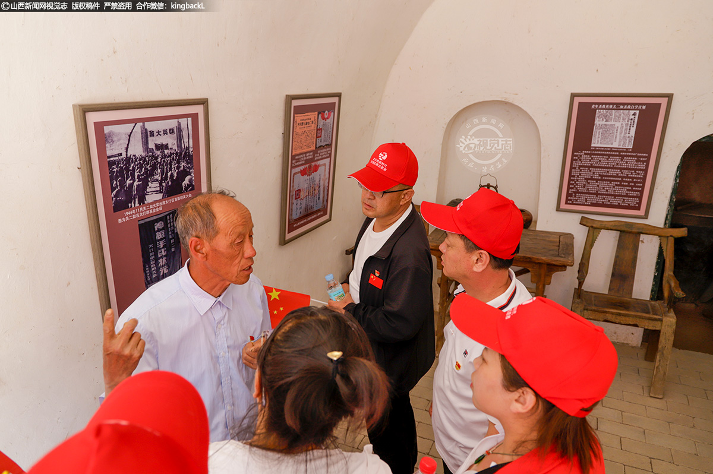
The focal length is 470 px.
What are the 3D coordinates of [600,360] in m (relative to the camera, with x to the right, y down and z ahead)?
(0.67, 0.34, 1.31)

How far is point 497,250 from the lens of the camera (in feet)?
7.20

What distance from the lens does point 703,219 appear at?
488 cm

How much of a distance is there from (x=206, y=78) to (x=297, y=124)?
42.4 inches

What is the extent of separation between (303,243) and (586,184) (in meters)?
2.96

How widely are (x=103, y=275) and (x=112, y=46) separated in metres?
0.98

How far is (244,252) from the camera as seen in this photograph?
1982mm

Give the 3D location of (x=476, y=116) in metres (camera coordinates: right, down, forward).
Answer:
(1.34, -1.35, 5.27)

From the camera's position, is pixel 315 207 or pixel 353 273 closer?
pixel 353 273

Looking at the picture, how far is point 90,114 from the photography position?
6.27ft

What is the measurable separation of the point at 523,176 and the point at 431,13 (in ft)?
6.62

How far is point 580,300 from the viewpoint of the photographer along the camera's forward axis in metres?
4.55

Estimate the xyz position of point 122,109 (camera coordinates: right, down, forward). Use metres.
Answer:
(-1.01, -0.55, 2.04)

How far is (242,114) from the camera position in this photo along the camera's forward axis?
116 inches

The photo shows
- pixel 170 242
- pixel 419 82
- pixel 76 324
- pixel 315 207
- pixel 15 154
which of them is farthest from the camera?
pixel 419 82

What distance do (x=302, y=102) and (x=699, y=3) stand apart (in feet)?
12.0

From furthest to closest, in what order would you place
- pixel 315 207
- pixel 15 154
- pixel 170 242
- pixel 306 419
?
pixel 315 207
pixel 170 242
pixel 15 154
pixel 306 419

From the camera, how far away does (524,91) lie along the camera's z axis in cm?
486

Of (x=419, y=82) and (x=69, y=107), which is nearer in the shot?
(x=69, y=107)

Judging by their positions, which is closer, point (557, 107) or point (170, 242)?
point (170, 242)

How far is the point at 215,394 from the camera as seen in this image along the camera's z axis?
191 cm

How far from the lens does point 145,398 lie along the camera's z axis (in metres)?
0.65

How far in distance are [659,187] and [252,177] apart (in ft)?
13.0
